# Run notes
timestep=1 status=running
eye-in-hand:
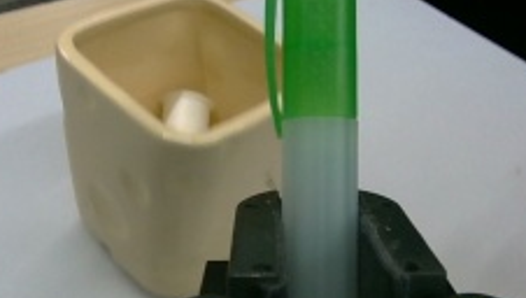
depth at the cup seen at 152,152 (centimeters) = 17.5
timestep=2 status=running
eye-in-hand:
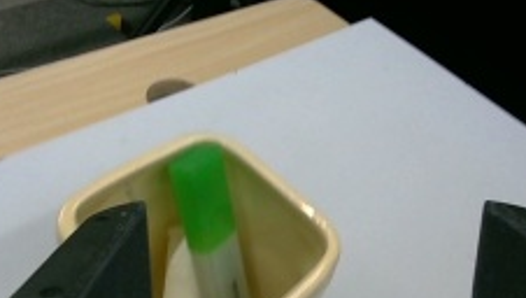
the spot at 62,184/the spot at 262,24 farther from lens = spot at 262,24
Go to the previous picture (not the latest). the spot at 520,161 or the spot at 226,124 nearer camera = spot at 226,124
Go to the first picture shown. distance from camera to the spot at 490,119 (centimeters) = 40.8
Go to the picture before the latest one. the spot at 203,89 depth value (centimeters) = 26.2
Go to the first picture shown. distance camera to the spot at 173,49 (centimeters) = 24.6
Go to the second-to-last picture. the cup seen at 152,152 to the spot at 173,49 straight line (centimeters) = 8.6
